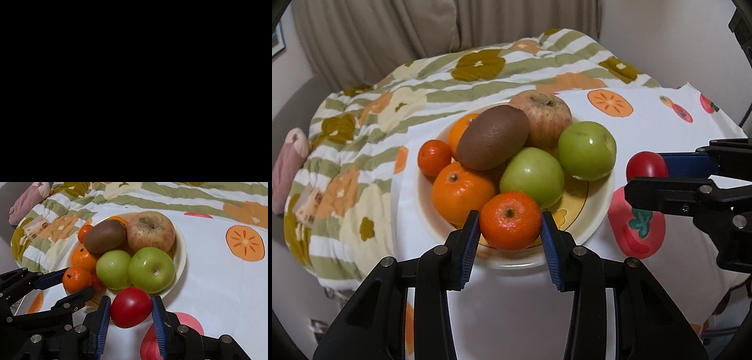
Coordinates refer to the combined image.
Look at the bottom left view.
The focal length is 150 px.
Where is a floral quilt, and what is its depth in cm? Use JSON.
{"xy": [178, 186], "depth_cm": 66.3}
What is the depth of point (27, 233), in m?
0.688
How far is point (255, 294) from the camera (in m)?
0.153
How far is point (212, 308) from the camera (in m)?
0.168
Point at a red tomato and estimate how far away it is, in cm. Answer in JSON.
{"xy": [131, 306], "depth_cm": 10.7}
